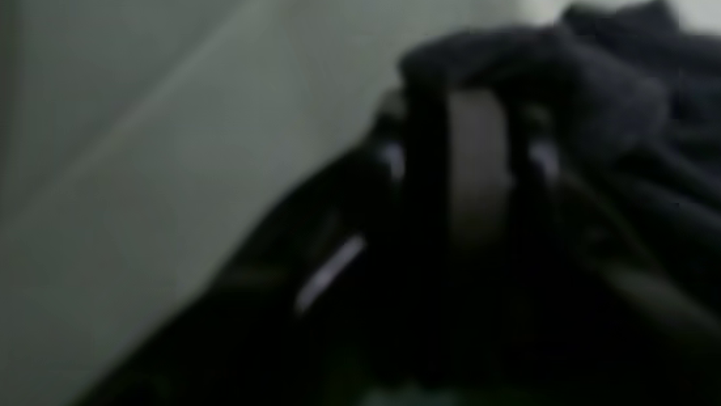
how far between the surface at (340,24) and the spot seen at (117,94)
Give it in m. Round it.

0.09 meters

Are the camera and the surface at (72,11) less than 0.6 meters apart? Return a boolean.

True

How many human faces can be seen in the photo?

There are no human faces in view.

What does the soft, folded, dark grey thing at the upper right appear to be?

It looks like a piece of bunched-up fabric.

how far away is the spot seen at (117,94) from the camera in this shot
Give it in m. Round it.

0.27 meters

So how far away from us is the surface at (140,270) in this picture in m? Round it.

0.25 meters

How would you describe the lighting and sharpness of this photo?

Very dim and blurry.

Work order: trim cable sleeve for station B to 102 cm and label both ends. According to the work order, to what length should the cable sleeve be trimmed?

The cable sleeve should be trimmed to 102 cm.

